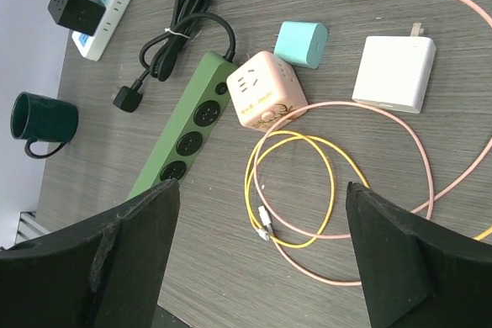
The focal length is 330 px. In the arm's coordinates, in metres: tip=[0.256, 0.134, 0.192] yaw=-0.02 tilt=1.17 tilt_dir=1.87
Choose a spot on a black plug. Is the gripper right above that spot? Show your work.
Black plug: at (127, 100)
Spot straight below the gripper: (380, 200)
Gap right in the picture ≈ -0.357 m
Gap up in the picture ≈ 0.152 m
Picture right, in the arm's axes = (cos(yaw), sin(yaw)) = (cos(-0.02), sin(-0.02)) = (1.000, -0.020)
Picture up, in the arm's axes = (-sin(yaw), cos(yaw)) = (0.020, 1.000)
Move = gap right × picture right + gap up × picture up = -0.357 × (1.000, -0.020) + 0.152 × (0.020, 1.000) = (-0.354, 0.159) m
Goal = tip + move = (0.256, 0.134) + (-0.354, 0.159) = (-0.098, 0.293) m
Length of the move = √((-0.354)² + 0.159²) = 0.388 m
Lined up (within 0.02 m)? 0.388 ≥ 0.02, so no
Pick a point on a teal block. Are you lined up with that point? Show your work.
Teal block: at (301, 43)
Spot straight below the gripper: (380, 200)
Gap right in the picture ≈ -0.058 m
Gap up in the picture ≈ 0.153 m
Picture right, in the arm's axes = (cos(yaw), sin(yaw)) = (cos(-0.02), sin(-0.02)) = (1.000, -0.020)
Picture up, in the arm's axes = (-sin(yaw), cos(yaw)) = (0.020, 1.000)
Move = gap right × picture right + gap up × picture up = -0.058 × (1.000, -0.020) + 0.153 × (0.020, 1.000) = (-0.055, 0.154) m
Goal = tip + move = (0.256, 0.134) + (-0.055, 0.154) = (0.201, 0.288) m
Length of the move = √((-0.055)² + 0.154²) = 0.164 m
Lined up (within 0.02 m)? 0.164 ≥ 0.02, so no
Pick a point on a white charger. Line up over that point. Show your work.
White charger: at (396, 64)
Spot straight below the gripper: (380, 200)
Gap right in the picture ≈ 0.029 m
Gap up in the picture ≈ 0.108 m
Picture right, in the arm's axes = (cos(yaw), sin(yaw)) = (cos(-0.02), sin(-0.02)) = (1.000, -0.020)
Picture up, in the arm's axes = (-sin(yaw), cos(yaw)) = (0.020, 1.000)
Move = gap right × picture right + gap up × picture up = 0.029 × (1.000, -0.020) + 0.108 × (0.020, 1.000) = (0.031, 0.107) m
Goal = tip + move = (0.256, 0.134) + (0.031, 0.107) = (0.287, 0.241) m
Length of the move = √(0.031² + 0.107²) = 0.111 m
Lined up before moving (within 0.02 m)? 0.111 ≥ 0.02, so no
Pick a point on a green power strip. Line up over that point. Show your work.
Green power strip: at (203, 100)
Spot straight below the gripper: (380, 200)
Gap right in the picture ≈ -0.182 m
Gap up in the picture ≈ 0.115 m
Picture right, in the arm's axes = (cos(yaw), sin(yaw)) = (cos(-0.02), sin(-0.02)) = (1.000, -0.020)
Picture up, in the arm's axes = (-sin(yaw), cos(yaw)) = (0.020, 1.000)
Move = gap right × picture right + gap up × picture up = -0.182 × (1.000, -0.020) + 0.115 × (0.020, 1.000) = (-0.180, 0.119) m
Goal = tip + move = (0.256, 0.134) + (-0.180, 0.119) = (0.076, 0.253) m
Length of the move = √((-0.180)² + 0.119²) = 0.216 m
Lined up before moving (within 0.02 m)? 0.216 ≥ 0.02, so no
